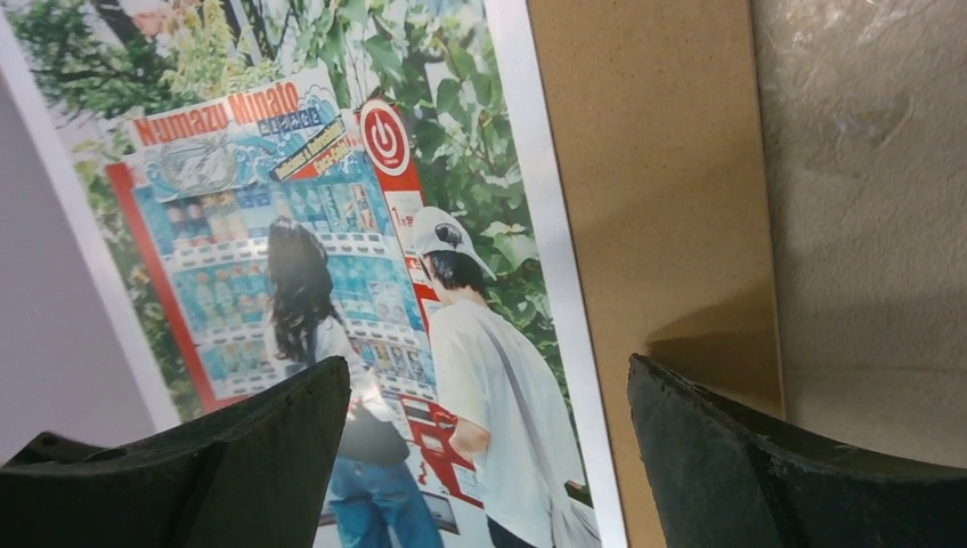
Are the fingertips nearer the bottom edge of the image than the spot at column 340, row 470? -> No.
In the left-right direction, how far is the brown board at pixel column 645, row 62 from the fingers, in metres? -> Right 0.037 metres.
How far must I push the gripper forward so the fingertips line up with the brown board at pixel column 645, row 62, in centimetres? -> 3.0 centimetres.
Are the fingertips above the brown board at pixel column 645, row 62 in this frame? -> No.
